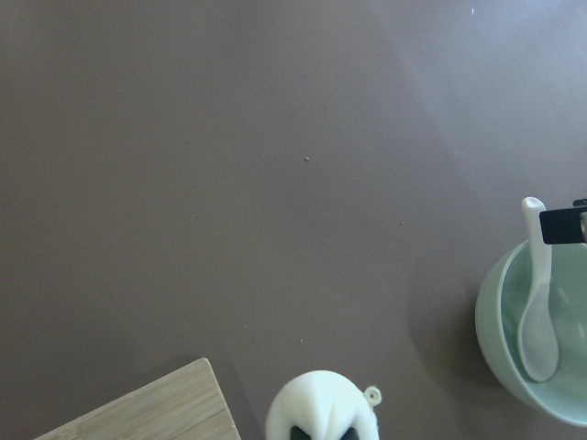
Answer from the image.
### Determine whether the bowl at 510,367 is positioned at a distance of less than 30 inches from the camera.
yes

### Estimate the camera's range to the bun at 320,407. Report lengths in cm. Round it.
around 16 centimeters

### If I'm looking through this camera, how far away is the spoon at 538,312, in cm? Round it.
around 35 centimeters

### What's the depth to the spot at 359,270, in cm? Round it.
around 34 centimeters

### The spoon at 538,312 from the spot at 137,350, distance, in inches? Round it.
around 12 inches

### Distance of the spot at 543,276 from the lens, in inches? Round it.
around 13 inches

